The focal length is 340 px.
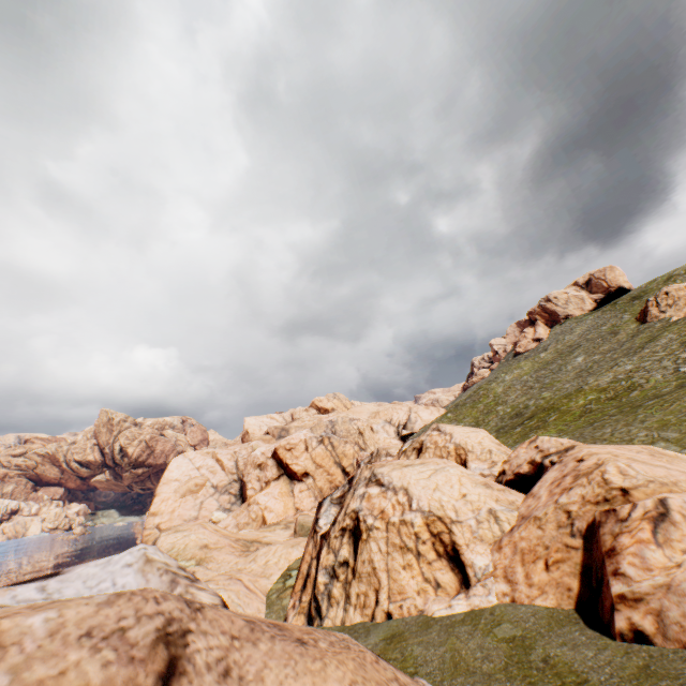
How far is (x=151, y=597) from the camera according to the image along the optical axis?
608 centimetres

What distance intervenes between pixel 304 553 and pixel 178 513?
61018 mm

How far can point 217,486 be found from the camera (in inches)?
2894

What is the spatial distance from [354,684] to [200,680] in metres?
2.79

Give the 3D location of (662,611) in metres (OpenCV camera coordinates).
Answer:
(6.92, 5.81, 7.42)

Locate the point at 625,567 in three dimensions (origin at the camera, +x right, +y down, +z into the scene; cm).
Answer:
(697, 554, 846)

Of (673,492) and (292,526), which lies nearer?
(673,492)

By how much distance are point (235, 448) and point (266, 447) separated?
7.83 meters

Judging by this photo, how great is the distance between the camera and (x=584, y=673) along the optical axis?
24.0ft

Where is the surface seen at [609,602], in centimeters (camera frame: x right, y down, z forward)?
(657, 641, 846)

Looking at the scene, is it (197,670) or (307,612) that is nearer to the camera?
(197,670)

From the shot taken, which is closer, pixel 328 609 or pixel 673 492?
pixel 673 492

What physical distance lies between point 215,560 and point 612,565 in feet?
97.4

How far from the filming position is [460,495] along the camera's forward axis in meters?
15.8

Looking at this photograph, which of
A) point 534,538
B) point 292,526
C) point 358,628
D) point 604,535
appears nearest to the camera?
point 604,535

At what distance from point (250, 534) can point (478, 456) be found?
25.3 meters

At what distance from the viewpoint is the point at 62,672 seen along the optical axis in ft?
14.6

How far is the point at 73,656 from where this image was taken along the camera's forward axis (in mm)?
4680

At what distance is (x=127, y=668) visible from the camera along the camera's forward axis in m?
4.83

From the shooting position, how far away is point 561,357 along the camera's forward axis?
77.3 m

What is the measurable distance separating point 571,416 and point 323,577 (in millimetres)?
36564

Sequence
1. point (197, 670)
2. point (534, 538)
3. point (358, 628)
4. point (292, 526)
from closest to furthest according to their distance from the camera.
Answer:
point (197, 670), point (534, 538), point (358, 628), point (292, 526)

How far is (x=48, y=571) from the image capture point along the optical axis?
64812mm
